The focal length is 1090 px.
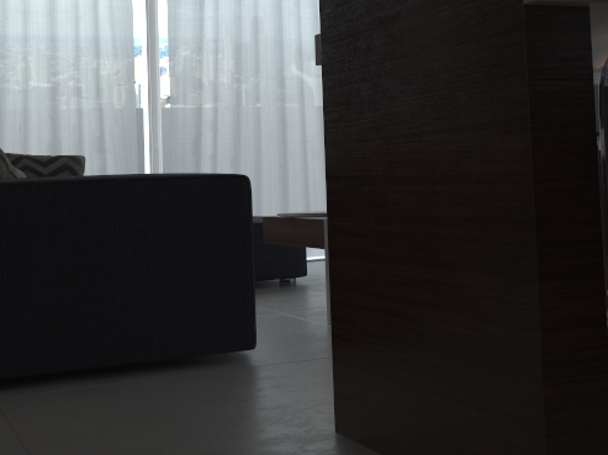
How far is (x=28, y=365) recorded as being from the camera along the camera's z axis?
109 inches

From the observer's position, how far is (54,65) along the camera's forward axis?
6.02m

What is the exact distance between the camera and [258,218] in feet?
17.3

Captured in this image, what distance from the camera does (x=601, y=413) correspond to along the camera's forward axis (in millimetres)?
1472

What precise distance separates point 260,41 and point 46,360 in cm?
394

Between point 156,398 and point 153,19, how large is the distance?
4.12 meters

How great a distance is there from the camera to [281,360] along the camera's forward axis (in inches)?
117

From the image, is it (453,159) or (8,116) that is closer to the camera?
(453,159)

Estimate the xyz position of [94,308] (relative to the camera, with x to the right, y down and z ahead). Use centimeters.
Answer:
(-52, 20, 283)

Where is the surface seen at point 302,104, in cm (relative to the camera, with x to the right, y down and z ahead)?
(-1, -74, 652)

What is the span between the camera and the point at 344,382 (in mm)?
2067

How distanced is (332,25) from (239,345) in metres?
1.18

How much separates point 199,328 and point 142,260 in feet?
0.77

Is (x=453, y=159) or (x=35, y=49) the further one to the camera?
(x=35, y=49)

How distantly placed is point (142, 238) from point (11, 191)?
34 centimetres

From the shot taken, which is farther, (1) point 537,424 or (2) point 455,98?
(2) point 455,98

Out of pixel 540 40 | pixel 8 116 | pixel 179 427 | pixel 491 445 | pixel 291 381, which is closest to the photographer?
pixel 540 40

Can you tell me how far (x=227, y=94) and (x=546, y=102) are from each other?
505cm

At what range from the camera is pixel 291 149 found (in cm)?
655

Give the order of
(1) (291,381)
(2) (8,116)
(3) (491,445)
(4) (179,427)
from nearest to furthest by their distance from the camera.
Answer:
1. (3) (491,445)
2. (4) (179,427)
3. (1) (291,381)
4. (2) (8,116)

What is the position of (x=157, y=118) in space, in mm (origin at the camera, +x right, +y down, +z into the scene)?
(-840, -629, 6348)

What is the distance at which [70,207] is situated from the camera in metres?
2.80

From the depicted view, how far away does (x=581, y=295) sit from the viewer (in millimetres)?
1457
